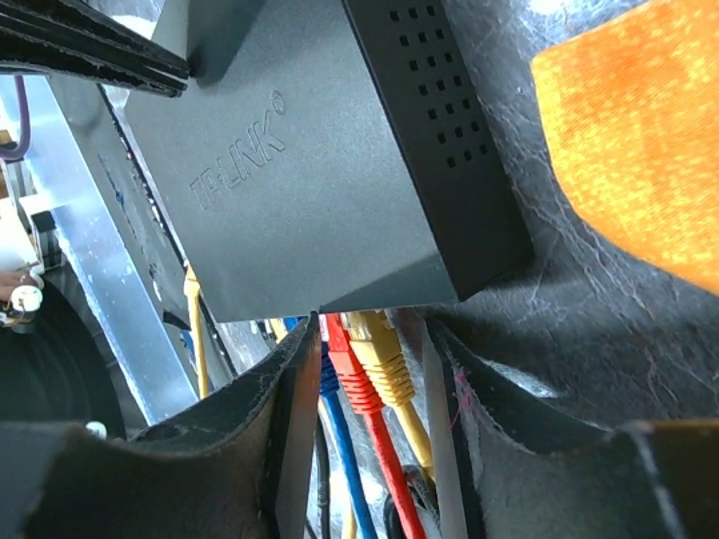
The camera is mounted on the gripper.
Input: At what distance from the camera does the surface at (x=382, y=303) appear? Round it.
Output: 5 inches
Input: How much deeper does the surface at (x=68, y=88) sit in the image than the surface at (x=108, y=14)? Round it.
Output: 5 inches
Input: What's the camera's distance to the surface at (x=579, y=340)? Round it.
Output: 4 inches
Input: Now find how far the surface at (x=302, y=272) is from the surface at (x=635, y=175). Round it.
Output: 4 inches
